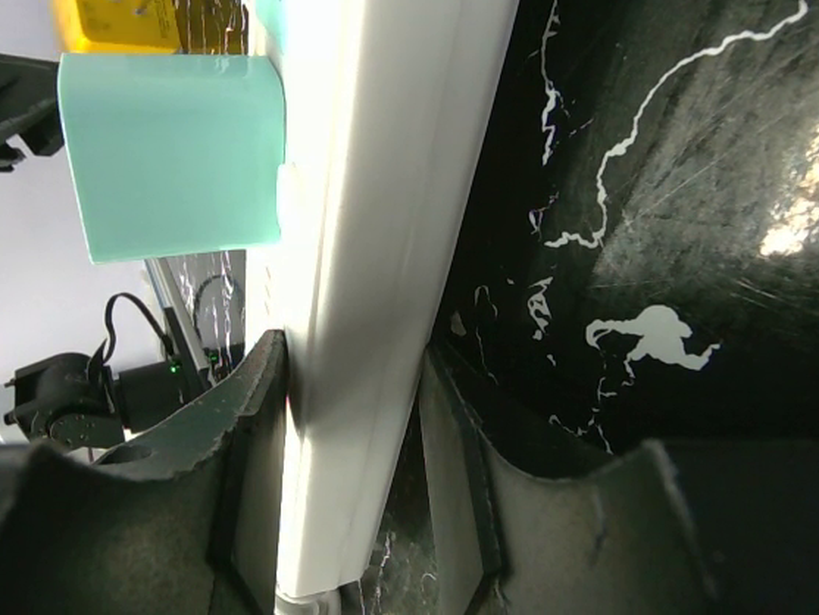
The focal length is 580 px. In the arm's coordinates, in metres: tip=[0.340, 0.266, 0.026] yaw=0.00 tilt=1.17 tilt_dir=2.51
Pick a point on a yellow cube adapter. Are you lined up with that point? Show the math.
Yellow cube adapter: pixel (112, 3)
Spot straight below the gripper: (420, 329)
Gap right in the picture ≈ -0.284 m
Gap up in the picture ≈ 0.117 m
Picture right, in the arm's axes = (cos(yaw), sin(yaw)) = (cos(0.00), sin(0.00)) = (1.000, 0.000)
Picture up, in the arm's axes = (-sin(yaw), cos(yaw)) = (0.000, 1.000)
Move = gap right × picture right + gap up × picture up = -0.284 × (1.000, 0.000) + 0.117 × (0.000, 1.000) = (-0.284, 0.117) m
Target = tip + move = (0.340, 0.266) + (-0.284, 0.117) = (0.056, 0.383) m
Length of the move = √((-0.284)² + 0.117²) = 0.307 m
Lined up (within 0.02 m)? 0.307 ≥ 0.02, so no
